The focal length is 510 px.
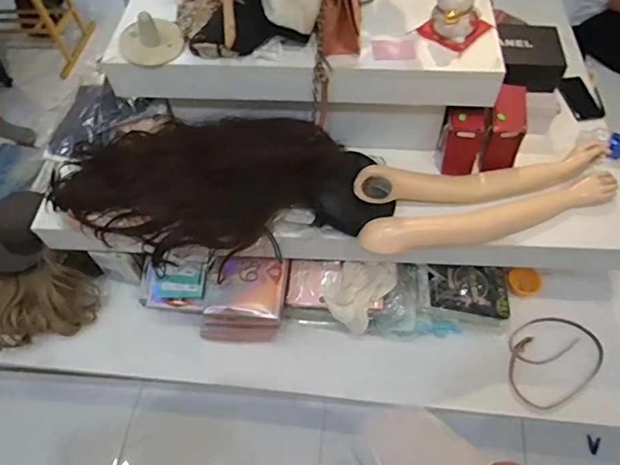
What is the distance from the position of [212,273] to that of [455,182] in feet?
2.079

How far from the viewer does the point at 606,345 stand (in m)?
1.296

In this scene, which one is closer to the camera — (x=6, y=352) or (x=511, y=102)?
(x=511, y=102)

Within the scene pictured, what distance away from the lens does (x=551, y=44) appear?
1.271 meters

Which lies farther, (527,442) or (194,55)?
(527,442)

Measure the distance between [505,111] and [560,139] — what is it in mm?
267

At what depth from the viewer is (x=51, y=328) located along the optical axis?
132.7 cm

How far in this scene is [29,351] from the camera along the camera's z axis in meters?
1.342

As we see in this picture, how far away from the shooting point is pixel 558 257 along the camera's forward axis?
121.2cm

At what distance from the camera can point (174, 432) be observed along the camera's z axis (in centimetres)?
151.0

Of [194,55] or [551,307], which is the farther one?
[551,307]

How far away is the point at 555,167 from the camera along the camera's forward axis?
46.44 inches

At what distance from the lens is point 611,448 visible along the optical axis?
138.5cm

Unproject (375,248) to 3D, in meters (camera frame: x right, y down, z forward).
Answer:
(0.150, 0.038, 1.170)

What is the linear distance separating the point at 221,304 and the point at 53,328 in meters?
0.459

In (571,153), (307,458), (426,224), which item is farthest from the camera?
(307,458)

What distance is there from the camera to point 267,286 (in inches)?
49.92

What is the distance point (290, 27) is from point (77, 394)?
137.5cm

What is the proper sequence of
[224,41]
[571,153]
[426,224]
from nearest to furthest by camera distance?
[224,41], [426,224], [571,153]

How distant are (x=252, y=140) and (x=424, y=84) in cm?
40.9

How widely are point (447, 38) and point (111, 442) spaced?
157.8 centimetres

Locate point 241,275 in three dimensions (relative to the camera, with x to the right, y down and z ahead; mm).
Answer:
(-172, 109, 1272)

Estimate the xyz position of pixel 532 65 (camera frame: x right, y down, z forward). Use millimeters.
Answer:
(549, -413, 1252)
